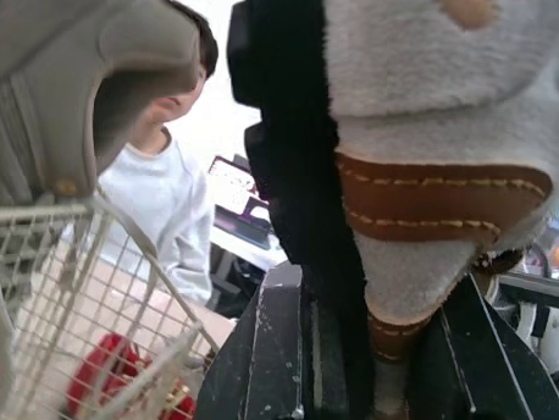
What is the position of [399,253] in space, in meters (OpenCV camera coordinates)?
(0.015, 0.005, 0.059)

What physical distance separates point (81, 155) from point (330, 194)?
0.562 ft

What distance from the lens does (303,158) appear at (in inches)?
2.52

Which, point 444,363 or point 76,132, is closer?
point 444,363

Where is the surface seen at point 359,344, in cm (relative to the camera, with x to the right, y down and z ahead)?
(1.2, 2.1, 7.3)

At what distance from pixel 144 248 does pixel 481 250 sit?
0.762ft

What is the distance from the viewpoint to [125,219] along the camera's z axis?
260 millimetres

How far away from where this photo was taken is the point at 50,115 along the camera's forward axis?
7.76 inches

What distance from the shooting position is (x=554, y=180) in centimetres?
5.5

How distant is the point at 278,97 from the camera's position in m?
0.06

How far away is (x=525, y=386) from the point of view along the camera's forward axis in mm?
58

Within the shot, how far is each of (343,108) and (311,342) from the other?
31mm

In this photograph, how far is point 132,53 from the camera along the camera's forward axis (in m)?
0.21

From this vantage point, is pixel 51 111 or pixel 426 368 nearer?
pixel 426 368

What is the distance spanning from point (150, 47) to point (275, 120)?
0.17 meters

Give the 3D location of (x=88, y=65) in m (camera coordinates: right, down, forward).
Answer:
(-0.077, -0.059, 0.205)

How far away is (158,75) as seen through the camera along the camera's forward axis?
0.24m

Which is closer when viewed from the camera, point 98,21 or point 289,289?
point 289,289

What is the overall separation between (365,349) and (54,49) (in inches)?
7.11

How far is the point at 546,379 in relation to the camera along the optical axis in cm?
5.9

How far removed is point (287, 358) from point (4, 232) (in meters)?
0.17
